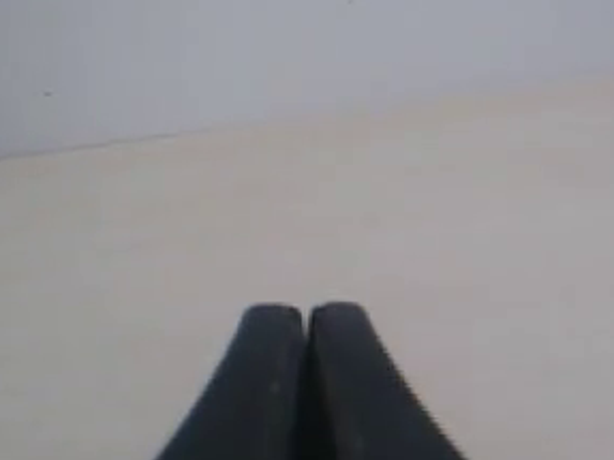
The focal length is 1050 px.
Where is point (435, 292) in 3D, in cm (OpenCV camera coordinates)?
(6.4, 3.0, 53.6)

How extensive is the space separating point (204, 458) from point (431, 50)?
635mm

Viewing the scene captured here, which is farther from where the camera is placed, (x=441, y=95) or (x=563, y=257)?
(x=441, y=95)

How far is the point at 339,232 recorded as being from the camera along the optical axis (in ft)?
1.938

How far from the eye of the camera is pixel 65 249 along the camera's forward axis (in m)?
0.604

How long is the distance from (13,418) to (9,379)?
0.095 feet

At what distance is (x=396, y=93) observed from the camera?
28.15 inches

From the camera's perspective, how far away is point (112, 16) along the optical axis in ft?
2.173

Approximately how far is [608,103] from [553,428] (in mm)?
311

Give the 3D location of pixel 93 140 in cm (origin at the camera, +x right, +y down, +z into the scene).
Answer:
(-14.5, -6.1, 71.3)

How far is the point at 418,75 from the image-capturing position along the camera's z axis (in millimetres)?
709

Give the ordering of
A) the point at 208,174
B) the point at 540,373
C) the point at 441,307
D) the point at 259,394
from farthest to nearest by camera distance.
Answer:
the point at 208,174
the point at 441,307
the point at 540,373
the point at 259,394

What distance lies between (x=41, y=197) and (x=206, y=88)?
129 mm

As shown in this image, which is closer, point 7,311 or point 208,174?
point 7,311

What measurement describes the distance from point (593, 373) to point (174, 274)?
0.727 ft

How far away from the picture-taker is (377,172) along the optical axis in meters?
0.646

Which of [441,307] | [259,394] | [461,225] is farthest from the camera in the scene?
[461,225]

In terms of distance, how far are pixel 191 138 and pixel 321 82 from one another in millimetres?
96

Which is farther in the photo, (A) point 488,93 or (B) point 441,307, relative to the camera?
(A) point 488,93

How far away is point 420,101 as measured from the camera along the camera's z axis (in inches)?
28.36

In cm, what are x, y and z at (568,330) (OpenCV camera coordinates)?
(12.0, 4.6, 50.0)

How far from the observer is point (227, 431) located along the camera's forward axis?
90 millimetres

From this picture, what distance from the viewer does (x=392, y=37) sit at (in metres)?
0.690
